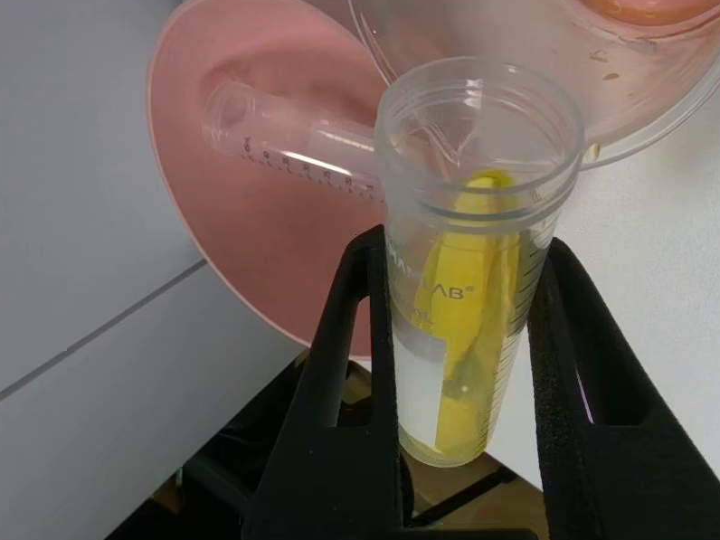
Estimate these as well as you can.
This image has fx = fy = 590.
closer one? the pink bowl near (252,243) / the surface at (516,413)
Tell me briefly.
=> The pink bowl near (252,243).
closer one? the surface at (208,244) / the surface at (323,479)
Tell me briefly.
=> The surface at (323,479).
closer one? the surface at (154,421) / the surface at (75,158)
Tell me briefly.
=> The surface at (75,158).
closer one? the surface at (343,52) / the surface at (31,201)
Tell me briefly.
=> The surface at (343,52).
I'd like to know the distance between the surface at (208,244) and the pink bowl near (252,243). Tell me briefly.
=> Around 2.0cm, point to point.
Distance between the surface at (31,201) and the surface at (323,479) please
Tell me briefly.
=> Approximately 28.1cm.
